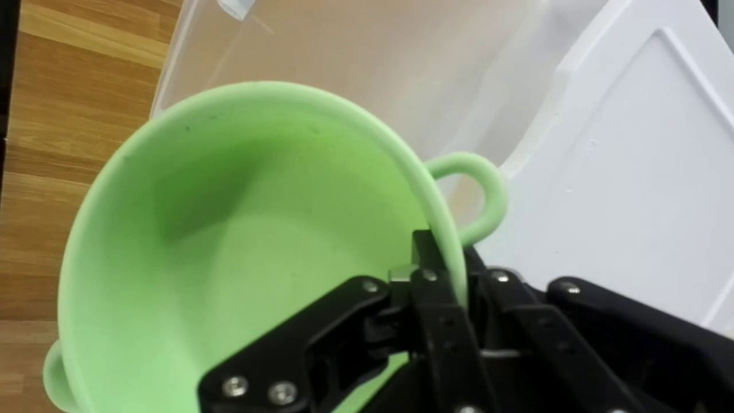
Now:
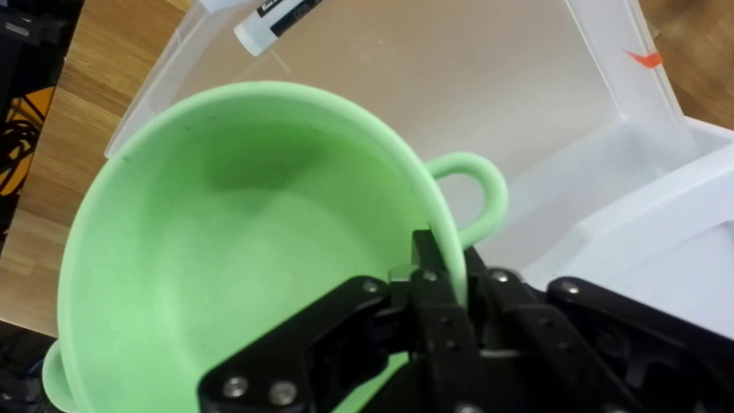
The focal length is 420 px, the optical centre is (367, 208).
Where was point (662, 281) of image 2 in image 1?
[632, 101]
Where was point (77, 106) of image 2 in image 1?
[32, 185]
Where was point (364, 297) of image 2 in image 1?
on the gripper
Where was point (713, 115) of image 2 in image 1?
hidden
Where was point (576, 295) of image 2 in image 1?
on the gripper
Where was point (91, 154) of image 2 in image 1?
[61, 230]
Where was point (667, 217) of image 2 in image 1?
[619, 38]
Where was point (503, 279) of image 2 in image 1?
on the gripper
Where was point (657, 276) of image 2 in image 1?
[627, 97]
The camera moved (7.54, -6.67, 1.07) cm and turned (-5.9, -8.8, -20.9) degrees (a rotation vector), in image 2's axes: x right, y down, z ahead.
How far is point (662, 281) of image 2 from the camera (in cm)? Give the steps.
Same point in image 1: (632, 101)
Lens distortion: small
With the camera's turn undone = (632, 101) rotated by (5.9, 8.8, 20.9) degrees = (773, 169)
Parallax in y = 169 - 281 = -112 px
Pixels from centre = 169 - 208 = -39 px
Depth = (focal length * move down - pixels from centre * move ahead) / parallax = (420 * (-6.67) - (-39) * 1.07) / (-112) = (-2801.4 - (-41.73)) / (-112) = -2759.67 / (-112) = 24.6 cm
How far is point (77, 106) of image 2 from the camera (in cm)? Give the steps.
Same point in image 1: (32, 185)
Lens distortion: small
With the camera's turn undone = (32, 185) rotated by (5.9, 8.8, 20.9) degrees = (154, 48)
Parallax in x = 154 - 77 = 77 px
Pixels from centre = 154 - 367 = -213 px
Depth = (focal length * move right - pixels from centre * move ahead) / parallax = (420 * 7.54 - (-213) * 1.07) / 77 = (3166.8 - (-227.91)) / 77 = 3394.71 / 77 = 44.1 cm
